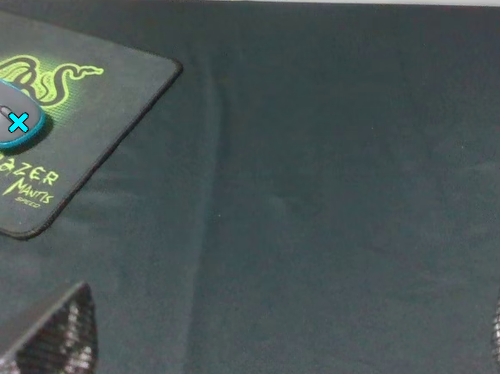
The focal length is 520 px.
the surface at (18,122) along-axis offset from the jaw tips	36.2 centimeters
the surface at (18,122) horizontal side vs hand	left
